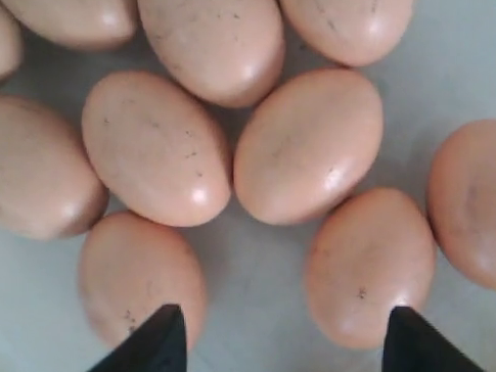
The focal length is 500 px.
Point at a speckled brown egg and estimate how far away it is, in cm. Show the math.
Pixel: (139, 266)
Endpoints: (79, 278), (203, 280)
Size in pixels = √((203 - 79)² + (280 - 278)²) = 124 px
Real size ≈ 4.0 cm
Depth = focal length · real size / size in pixels = 500 · 4.0 / 124 = 16.1 cm
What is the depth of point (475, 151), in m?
0.149
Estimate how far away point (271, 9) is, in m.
0.151
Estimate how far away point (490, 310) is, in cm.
19.8
